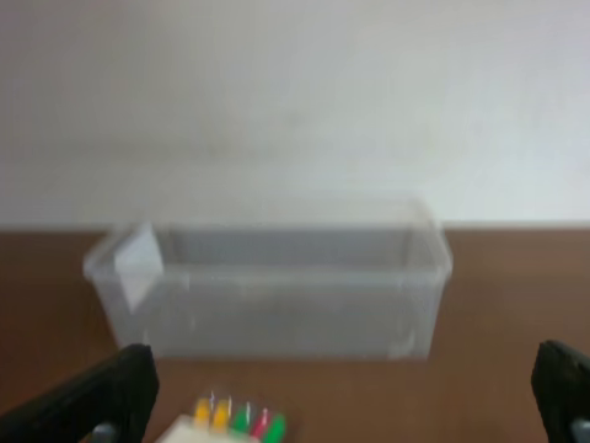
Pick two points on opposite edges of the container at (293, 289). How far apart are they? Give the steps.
Real size ≈ 29.3 cm
Opposite edges: (99, 293), (442, 289)
Apparent size = √((442 − 99)² + (293 − 289)²) = 343 px
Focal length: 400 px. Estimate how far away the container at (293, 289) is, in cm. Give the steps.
Distance from the camera = focal length × real size / apparent size = 400 × 29.3 / 343 = 34.2 cm
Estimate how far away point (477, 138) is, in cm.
60.4
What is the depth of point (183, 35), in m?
0.540
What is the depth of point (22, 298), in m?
0.462
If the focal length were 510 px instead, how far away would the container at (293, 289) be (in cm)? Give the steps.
Distance from the camera = focal length × real size / apparent size = 510 × 29.3 / 343 = 43.6 cm
